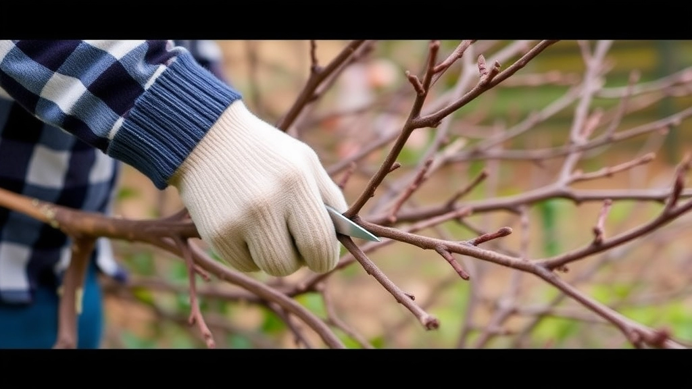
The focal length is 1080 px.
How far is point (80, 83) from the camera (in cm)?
73.0
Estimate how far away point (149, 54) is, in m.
0.74
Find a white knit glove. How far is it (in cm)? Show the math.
Position in the image: (259, 197)
Endpoints: (203, 138), (330, 269)
Size in pixels = √((330 - 203)² + (269 - 138)²) = 182 px
Physical size ≈ 12.5 cm
Distance = focal length × physical size / size in pixels = 1080 × 12.5 / 182 = 74.2 cm
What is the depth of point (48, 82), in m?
0.73
